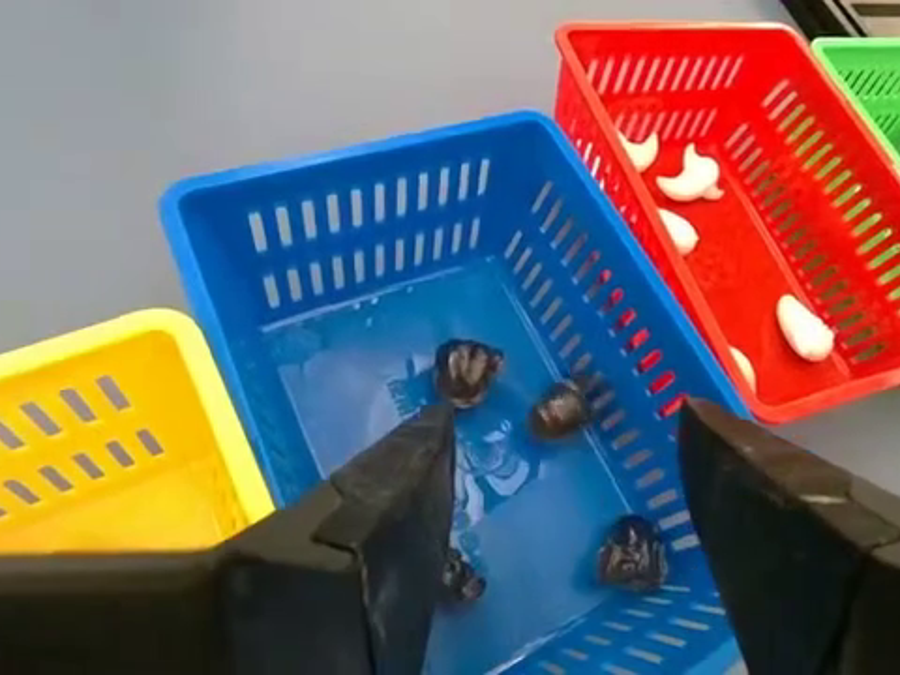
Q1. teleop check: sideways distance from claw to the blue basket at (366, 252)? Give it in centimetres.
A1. Left by 5 cm.

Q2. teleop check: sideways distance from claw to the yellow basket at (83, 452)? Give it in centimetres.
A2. Left by 11 cm.

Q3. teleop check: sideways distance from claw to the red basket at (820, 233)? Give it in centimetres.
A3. Right by 12 cm.

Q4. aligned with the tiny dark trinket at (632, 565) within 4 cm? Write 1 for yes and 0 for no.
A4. 0

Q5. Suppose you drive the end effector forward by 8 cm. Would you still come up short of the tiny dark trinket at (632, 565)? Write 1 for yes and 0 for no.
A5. 0

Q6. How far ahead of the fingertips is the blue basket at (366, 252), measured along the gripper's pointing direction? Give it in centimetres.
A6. 9 cm.

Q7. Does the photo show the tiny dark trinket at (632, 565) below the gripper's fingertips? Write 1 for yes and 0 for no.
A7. 1.

